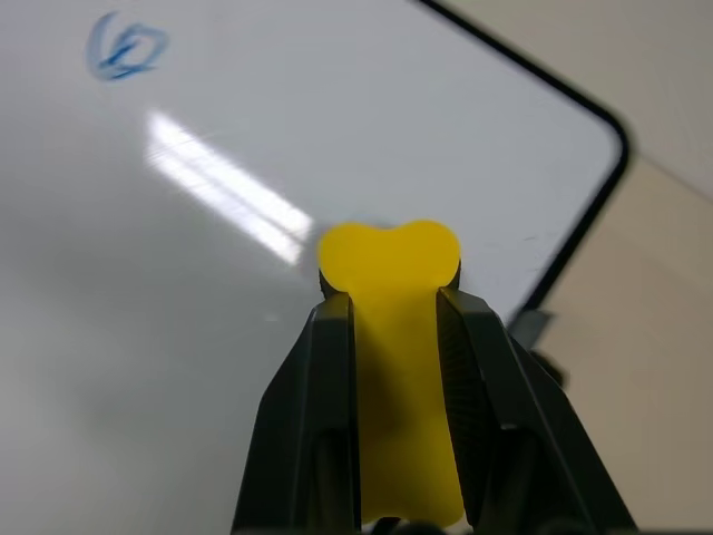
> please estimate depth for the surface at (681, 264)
Maybe 14.1 centimetres.
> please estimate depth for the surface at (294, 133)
Maybe 13.6 centimetres.
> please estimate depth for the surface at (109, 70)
Maybe 13.8 centimetres.
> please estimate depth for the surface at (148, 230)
Maybe 13.3 centimetres.
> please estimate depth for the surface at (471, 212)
Maybe 13.5 centimetres.
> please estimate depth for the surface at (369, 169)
Maybe 13.6 centimetres.
